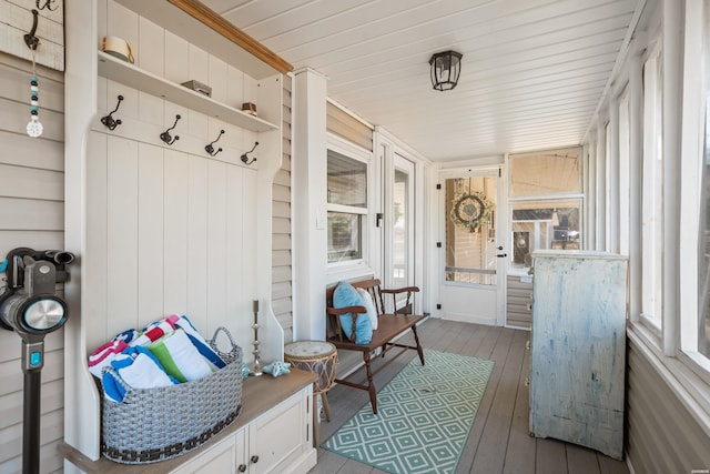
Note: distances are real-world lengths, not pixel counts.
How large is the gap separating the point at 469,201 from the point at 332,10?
12.3 feet

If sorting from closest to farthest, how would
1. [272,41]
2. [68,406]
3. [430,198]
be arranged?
[68,406]
[272,41]
[430,198]

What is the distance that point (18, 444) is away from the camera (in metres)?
1.18

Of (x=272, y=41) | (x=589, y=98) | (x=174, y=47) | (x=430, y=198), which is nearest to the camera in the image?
(x=174, y=47)

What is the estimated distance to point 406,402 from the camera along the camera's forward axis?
2.61m

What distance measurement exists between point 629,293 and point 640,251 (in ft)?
0.88

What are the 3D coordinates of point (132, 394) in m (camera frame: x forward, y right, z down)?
(1.17, -0.75, 0.53)

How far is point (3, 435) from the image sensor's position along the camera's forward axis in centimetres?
115

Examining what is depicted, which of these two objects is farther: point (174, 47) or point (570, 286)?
point (570, 286)

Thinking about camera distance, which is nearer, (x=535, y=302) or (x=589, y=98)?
(x=535, y=302)

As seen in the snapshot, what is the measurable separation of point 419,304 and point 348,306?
2.60 metres

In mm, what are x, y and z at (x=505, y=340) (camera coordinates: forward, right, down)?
(4180, 1811, 1243)

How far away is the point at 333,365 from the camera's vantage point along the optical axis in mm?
2219

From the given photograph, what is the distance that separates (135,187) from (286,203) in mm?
1011

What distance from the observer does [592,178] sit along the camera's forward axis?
12.4 ft

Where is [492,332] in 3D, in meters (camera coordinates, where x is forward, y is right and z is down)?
(4.52, 1.79, 1.24)

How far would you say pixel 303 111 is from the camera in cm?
245

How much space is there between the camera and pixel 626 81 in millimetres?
2301

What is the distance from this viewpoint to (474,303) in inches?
198

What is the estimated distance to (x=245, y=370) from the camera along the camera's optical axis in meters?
1.86

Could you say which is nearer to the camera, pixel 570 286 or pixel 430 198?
pixel 570 286

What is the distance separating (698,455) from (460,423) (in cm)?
146

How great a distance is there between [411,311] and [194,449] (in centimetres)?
364
